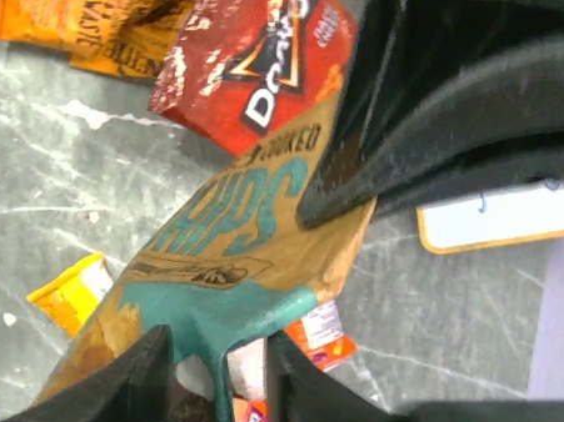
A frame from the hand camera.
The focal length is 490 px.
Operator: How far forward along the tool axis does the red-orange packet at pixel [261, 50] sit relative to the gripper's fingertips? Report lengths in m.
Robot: The red-orange packet at pixel [261, 50] is 0.272 m ahead.
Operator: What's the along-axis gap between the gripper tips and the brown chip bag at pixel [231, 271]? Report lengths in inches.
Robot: 1.1 in along the approach axis.
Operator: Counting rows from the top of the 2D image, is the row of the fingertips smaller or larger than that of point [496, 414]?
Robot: The row number is smaller for the fingertips.
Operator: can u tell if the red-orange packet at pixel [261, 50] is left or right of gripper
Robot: It's right for the red-orange packet at pixel [261, 50].
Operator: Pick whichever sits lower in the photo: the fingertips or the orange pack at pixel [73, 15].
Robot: In the photo, the fingertips appear lower than the orange pack at pixel [73, 15].
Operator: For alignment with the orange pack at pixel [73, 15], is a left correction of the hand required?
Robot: Yes.
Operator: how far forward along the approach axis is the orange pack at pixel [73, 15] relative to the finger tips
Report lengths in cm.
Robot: About 28.2 cm.
